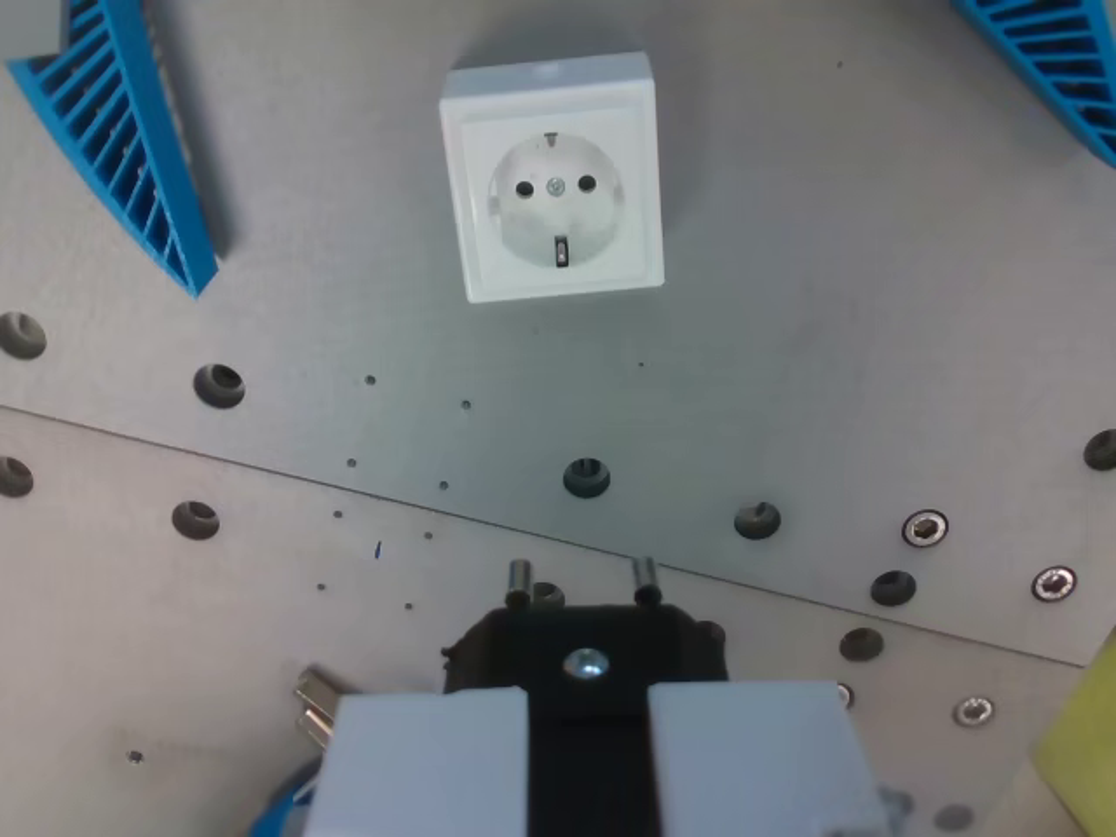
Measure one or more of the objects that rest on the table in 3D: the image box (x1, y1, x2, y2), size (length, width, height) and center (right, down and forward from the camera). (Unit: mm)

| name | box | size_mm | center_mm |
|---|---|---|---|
| white power socket | [441, 52, 664, 302] | [62, 59, 50] | [-1, -77, 328] |

